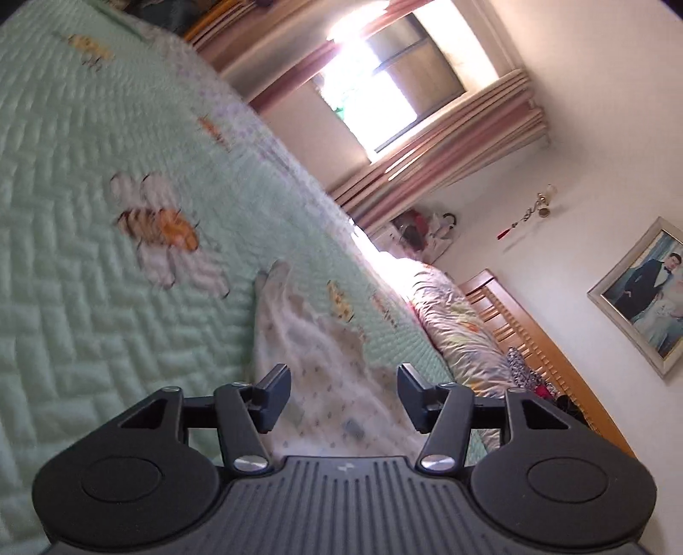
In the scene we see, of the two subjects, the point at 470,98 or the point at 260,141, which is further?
the point at 470,98

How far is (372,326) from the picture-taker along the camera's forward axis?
0.61m

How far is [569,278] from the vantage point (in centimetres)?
167.3

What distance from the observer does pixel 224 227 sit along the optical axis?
32.4 centimetres

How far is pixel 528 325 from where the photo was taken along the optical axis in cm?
159.0

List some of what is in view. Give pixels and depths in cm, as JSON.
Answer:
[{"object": "floral duvet", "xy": [460, 324], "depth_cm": 129.3}, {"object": "mint-green quilted bedspread", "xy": [77, 239], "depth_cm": 13.4}, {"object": "small white garment", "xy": [307, 341], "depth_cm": 29.4}, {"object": "wooden headboard", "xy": [524, 337], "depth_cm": 155.4}]

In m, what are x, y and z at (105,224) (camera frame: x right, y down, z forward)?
(-0.157, -0.047, 0.162)

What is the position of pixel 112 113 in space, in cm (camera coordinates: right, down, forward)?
(-24.6, -19.2, 22.8)

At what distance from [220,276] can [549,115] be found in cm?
318.3

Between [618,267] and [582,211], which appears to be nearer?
[618,267]

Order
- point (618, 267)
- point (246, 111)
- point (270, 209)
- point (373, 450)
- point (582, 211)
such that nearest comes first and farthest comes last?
1. point (373, 450)
2. point (270, 209)
3. point (246, 111)
4. point (618, 267)
5. point (582, 211)

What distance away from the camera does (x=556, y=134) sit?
2.25m

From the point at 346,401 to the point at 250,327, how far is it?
0.370 ft

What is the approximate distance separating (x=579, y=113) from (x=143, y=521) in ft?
9.75

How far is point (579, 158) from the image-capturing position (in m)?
2.12

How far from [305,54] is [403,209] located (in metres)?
1.39

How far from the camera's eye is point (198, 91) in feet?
2.08

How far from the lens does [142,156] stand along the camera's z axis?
0.810 ft
